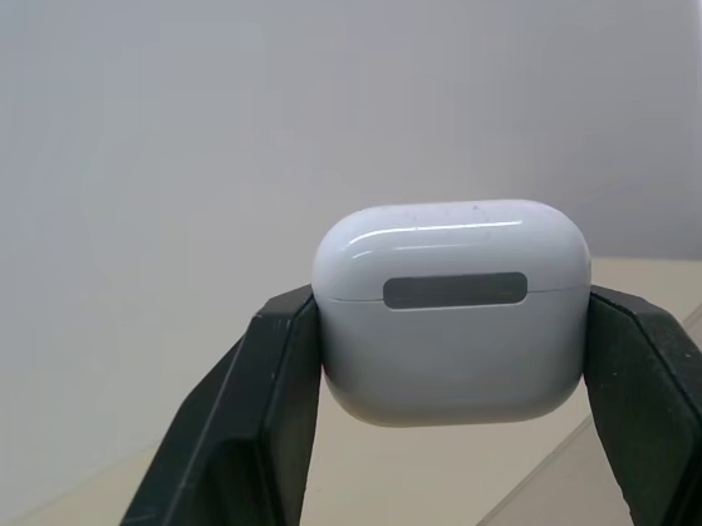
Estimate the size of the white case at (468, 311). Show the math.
True size ≈ 4.7 cm
Edge pixels: (322, 319), (586, 306)
Size in the image = √((586 − 322)² + (319 − 306)²) = 264 px
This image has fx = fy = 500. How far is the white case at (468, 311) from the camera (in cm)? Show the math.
Depth = focal length × true size ÷ size in the image = 500 × 4.7 ÷ 264 = 8.9 cm
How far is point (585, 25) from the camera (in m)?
0.856
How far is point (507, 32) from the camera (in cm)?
79.3
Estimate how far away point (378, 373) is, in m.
0.088
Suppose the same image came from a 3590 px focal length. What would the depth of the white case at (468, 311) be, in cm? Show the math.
Depth = focal length × true size ÷ size in the image = 3590 × 4.7 ÷ 264 = 63.9 cm
